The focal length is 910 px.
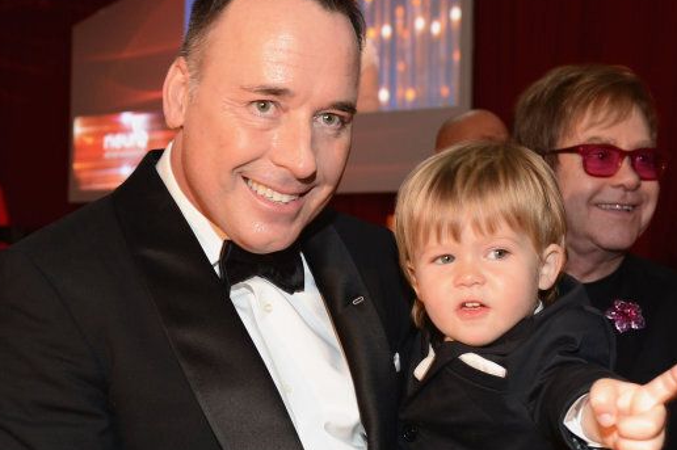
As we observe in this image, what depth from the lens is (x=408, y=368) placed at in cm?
220

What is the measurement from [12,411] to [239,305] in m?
0.54

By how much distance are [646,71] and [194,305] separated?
18.6 feet

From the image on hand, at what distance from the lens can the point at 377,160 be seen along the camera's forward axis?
8334mm

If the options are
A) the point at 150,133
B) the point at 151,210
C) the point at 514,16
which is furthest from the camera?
the point at 150,133

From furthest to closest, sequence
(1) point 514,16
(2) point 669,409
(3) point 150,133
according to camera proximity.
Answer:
1. (3) point 150,133
2. (1) point 514,16
3. (2) point 669,409

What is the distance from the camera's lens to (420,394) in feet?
6.67

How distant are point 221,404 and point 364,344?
1.38 feet

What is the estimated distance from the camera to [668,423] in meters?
2.24

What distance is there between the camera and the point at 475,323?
6.42ft

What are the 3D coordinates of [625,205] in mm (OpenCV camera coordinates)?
(831, -57, 2610)

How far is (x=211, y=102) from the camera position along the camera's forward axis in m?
1.85

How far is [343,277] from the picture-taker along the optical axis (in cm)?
215

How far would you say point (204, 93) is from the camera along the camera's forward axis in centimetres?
187

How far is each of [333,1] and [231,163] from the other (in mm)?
403

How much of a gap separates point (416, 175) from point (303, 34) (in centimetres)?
53

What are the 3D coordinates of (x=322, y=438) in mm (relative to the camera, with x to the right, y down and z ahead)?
(-35, 454, 1929)

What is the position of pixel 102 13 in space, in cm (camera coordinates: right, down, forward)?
(-290, -261, 1122)

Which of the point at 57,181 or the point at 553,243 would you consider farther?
the point at 57,181

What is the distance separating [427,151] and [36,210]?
659 cm

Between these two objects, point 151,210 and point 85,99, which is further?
point 85,99

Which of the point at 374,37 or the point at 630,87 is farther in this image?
the point at 374,37

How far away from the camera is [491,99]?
24.8ft
